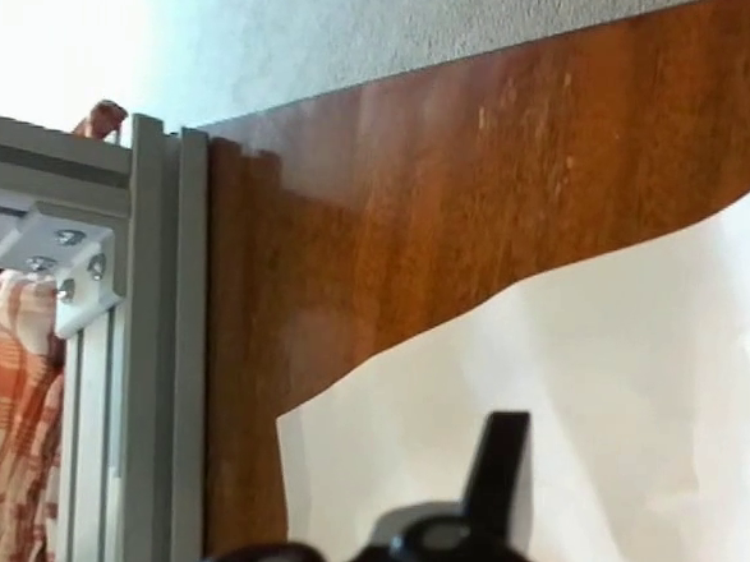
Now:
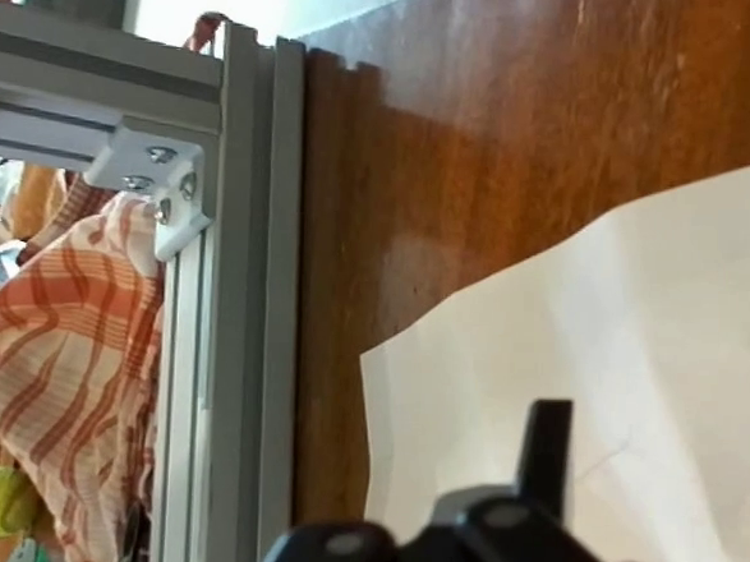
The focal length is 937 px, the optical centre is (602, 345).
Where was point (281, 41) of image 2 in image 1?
[185, 130]
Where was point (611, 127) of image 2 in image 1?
[512, 214]
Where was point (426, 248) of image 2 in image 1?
[340, 320]
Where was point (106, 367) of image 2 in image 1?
out of view
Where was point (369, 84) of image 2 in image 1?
[274, 172]
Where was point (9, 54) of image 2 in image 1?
out of view
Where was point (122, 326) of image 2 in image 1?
[5, 405]
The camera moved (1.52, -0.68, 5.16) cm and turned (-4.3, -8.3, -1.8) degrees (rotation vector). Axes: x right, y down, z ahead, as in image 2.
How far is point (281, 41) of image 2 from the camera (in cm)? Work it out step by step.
In image 1: (185, 130)
Lens distortion: small
Without the rotation = (185, 130) rotated by (4.3, 8.3, 1.8) degrees = (340, 57)
Shift in x = 340 − 281 = 59 px
Pixels from centre = 340 − 602 = -262 px
Depth = (focal length × move right − pixels from centre × move ahead) / shift = (937 × 1.52 − (-262) × 5.16) / 59 = (1424.24 − (-1351.92)) / 59 = 2776.16 / 59 = 47.1 cm
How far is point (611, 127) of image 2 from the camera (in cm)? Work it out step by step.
In image 1: (512, 214)
Lens distortion: small
Without the rotation = (512, 214) rotated by (4.3, 8.3, 1.8) degrees = (653, 141)
Shift in x = 653 − 611 = 42 px
Pixels from centre = 653 − 602 = 51 px
Depth = (focal length × move right − pixels from centre × move ahead) / shift = (937 × 1.52 − 51 × 5.16) / 42 = (1424.24 − 263.16) / 42 = 1161.08 / 42 = 27.6 cm
